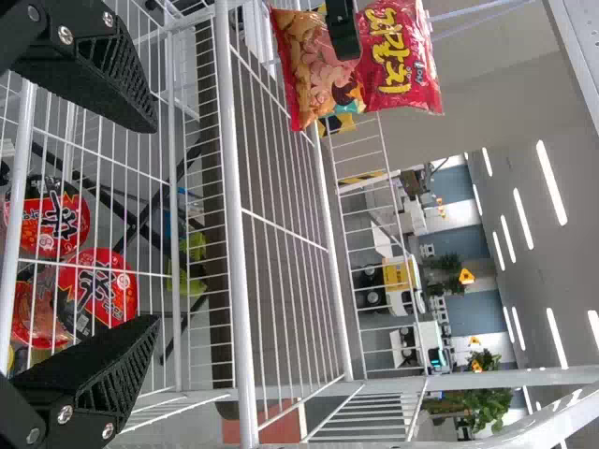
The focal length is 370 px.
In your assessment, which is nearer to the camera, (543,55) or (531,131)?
(543,55)

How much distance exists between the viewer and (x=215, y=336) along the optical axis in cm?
56.7

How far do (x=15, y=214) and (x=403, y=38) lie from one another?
0.508m

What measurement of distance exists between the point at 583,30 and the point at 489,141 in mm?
1788

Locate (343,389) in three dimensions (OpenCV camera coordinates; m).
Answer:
(0.050, 0.213, 0.466)

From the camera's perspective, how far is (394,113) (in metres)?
1.710

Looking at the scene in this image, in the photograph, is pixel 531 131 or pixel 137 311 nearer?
pixel 137 311

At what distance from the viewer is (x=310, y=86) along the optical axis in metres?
0.474

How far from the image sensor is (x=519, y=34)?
1.478 metres

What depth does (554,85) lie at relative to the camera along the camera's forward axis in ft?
5.339

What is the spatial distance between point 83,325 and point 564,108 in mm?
2180

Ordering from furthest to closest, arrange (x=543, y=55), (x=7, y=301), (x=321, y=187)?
(x=543, y=55) > (x=321, y=187) > (x=7, y=301)

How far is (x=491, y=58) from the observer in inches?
59.09

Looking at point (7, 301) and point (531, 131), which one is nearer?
point (7, 301)

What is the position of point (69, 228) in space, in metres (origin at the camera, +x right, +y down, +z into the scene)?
(-0.401, 0.011, 0.628)

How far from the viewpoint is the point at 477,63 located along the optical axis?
152.0 cm

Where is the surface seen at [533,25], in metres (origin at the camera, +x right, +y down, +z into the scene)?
(0.922, -0.791, 1.463)

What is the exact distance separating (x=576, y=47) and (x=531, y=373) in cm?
40.0

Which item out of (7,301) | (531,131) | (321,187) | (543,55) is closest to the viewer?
(7,301)

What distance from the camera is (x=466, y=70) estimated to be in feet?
5.023

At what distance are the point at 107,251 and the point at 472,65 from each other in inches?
61.53

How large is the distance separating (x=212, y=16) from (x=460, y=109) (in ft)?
4.561

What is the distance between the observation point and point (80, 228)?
2.122ft
